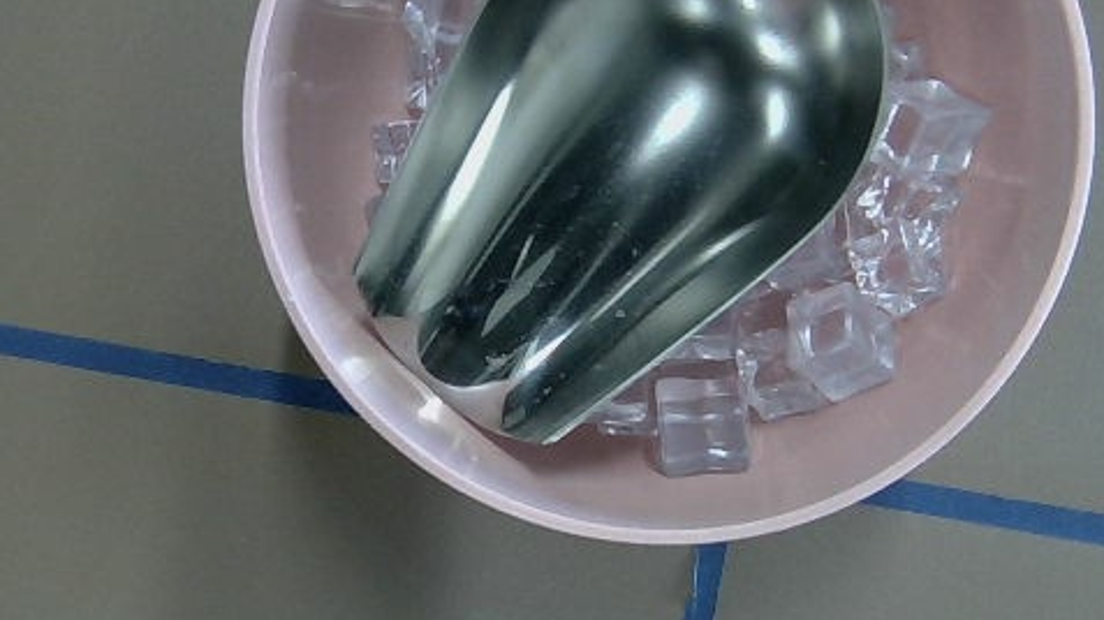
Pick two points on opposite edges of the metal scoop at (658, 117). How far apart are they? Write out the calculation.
Physical size ≈ 9.7 cm
Edges: (482, 9), (823, 219)
Size in pixels = √((823 - 482)² + (219 - 9)²) = 400 px
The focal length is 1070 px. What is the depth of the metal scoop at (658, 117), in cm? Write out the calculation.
Distance from the camera = focal length · physical size / size in pixels = 1070 · 9.7 / 400 = 25.9 cm
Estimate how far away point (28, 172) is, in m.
0.353
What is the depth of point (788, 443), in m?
0.298
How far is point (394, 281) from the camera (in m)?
0.282
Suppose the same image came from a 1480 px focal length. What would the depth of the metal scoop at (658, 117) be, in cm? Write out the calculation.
Distance from the camera = focal length · physical size / size in pixels = 1480 · 9.7 / 400 = 35.9 cm
